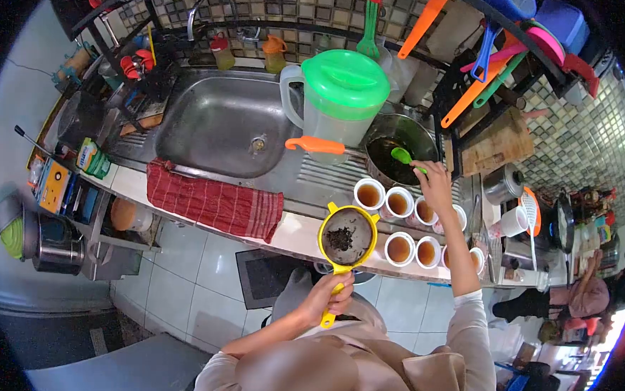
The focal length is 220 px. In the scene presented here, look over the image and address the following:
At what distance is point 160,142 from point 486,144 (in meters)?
0.92

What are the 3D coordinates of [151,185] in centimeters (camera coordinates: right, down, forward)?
(-45.6, -3.0, 49.5)

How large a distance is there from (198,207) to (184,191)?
0.202 feet

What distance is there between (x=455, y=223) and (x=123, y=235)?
161.7 cm

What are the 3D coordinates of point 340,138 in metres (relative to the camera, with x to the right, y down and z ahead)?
(0.061, -0.125, 0.462)

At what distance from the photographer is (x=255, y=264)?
1250 mm

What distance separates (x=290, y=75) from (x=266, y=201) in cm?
28.6

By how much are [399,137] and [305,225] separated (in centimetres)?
35.2

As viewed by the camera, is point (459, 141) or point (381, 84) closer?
point (381, 84)

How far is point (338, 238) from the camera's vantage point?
0.38 metres

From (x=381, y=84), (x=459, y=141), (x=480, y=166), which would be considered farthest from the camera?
(x=459, y=141)

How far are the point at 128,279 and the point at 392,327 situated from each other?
1.98 meters

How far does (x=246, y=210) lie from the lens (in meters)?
0.50

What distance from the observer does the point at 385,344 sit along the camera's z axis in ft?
0.82

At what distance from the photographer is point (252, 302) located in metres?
1.20

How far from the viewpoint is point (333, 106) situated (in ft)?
1.19

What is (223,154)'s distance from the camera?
666 mm

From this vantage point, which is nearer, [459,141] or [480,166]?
[480,166]

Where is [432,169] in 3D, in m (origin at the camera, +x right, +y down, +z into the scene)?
(0.252, -0.056, 0.406)

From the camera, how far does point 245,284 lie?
1.24 meters

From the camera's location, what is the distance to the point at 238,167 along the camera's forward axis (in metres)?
0.64

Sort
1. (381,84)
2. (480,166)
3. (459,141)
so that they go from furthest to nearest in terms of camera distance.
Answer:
(459,141) → (480,166) → (381,84)
